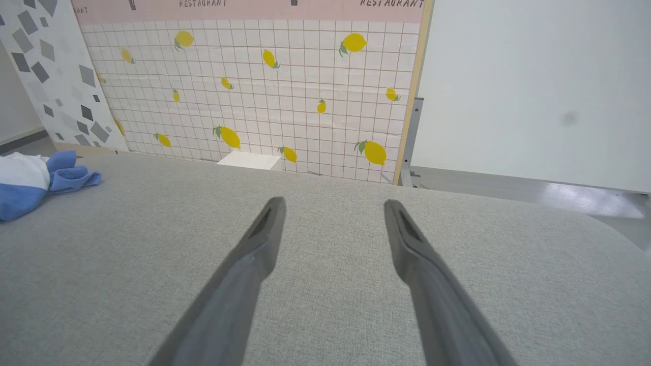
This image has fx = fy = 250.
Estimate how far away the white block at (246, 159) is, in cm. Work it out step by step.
Physical size ≈ 23.4 cm
Edges: (225, 157), (281, 164)
Size in pixels = √((281 − 225)² + (164 − 157)²) = 56 px
Distance = focal length × physical size ÷ size in pixels = 250 × 23.4 ÷ 56 = 104.5 cm
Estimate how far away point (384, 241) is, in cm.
30.8
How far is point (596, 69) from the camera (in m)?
0.796
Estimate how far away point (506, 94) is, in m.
0.898
